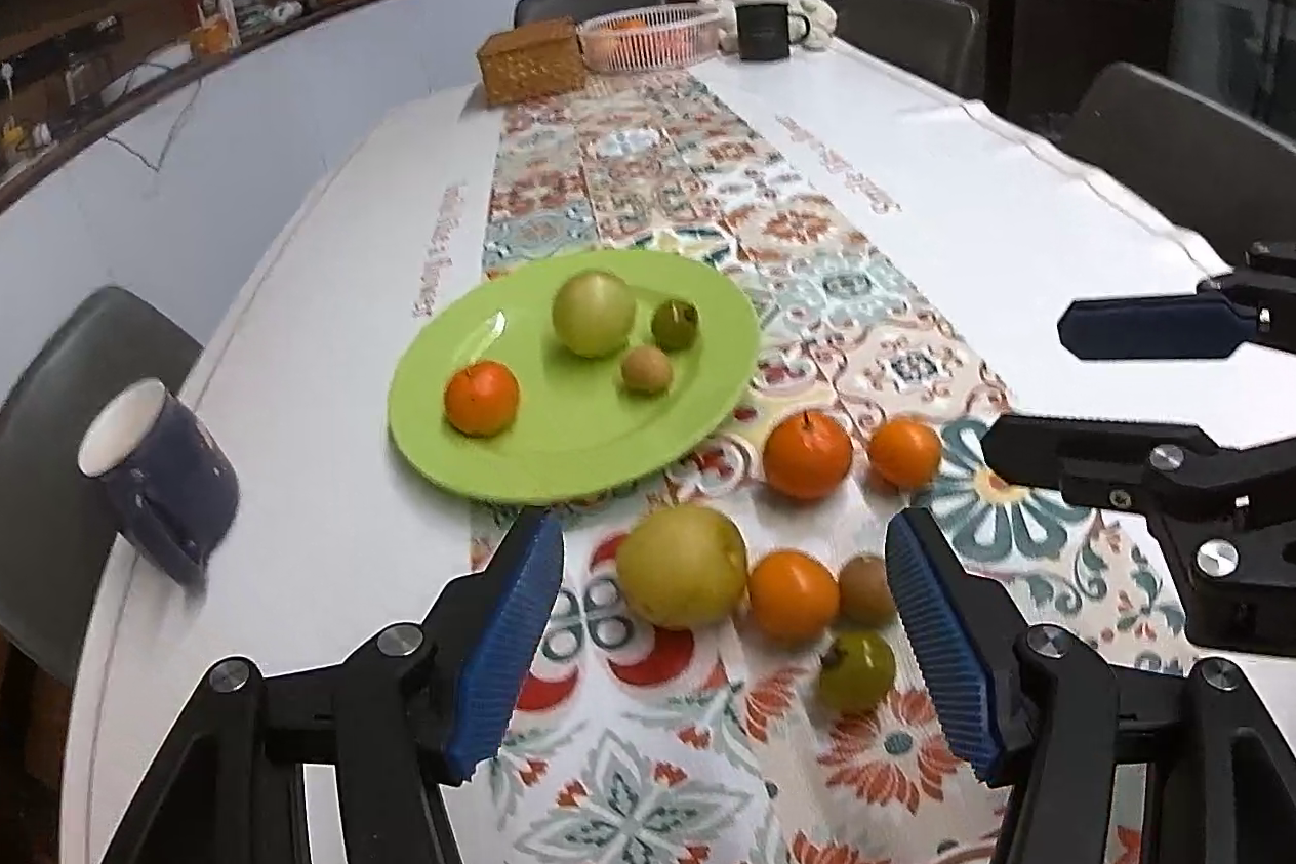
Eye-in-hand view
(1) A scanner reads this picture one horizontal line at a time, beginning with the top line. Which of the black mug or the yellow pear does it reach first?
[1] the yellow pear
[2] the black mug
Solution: 2
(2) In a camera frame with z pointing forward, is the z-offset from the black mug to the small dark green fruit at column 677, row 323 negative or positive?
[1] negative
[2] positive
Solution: 1
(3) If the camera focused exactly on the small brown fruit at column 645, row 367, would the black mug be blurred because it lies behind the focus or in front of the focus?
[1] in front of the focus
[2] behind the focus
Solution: 2
